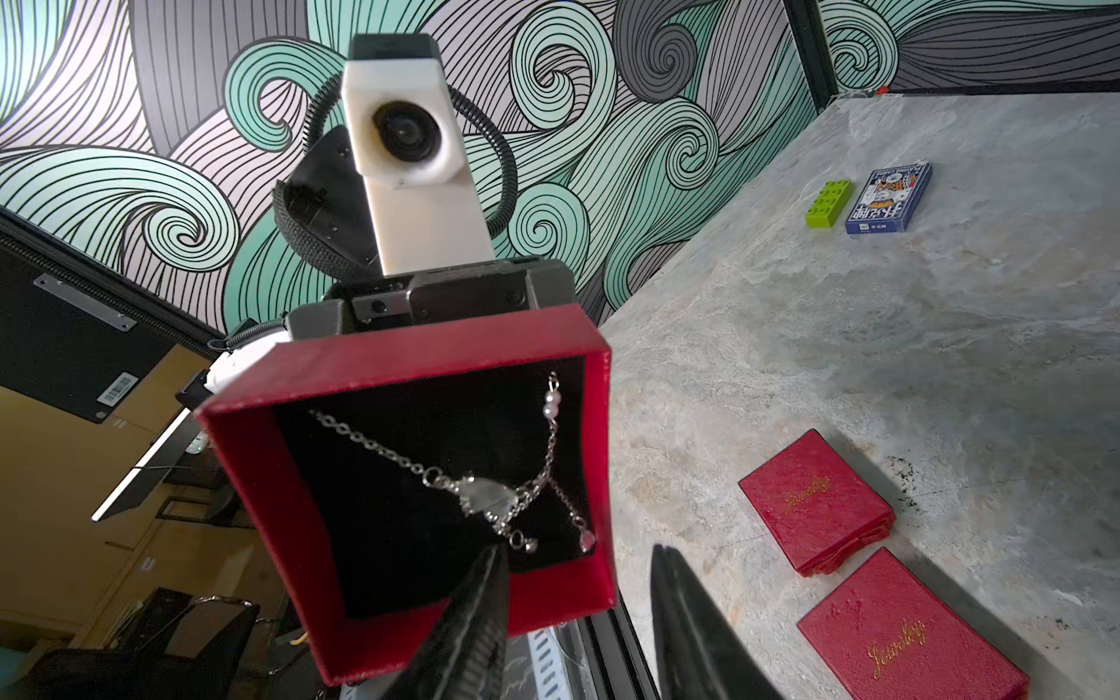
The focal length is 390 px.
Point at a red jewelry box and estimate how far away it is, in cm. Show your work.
Location: (822, 511)
Opposite edges: (774, 536), (857, 476)
Size in pixels = √((857 - 774)² + (536 - 476)²) = 102 px
Physical size ≈ 8.2 cm
Distance = focal length · physical size / size in pixels = 390 · 8.2 / 102 = 31.4 cm
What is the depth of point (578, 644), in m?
0.417
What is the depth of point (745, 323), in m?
0.530
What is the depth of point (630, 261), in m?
0.767
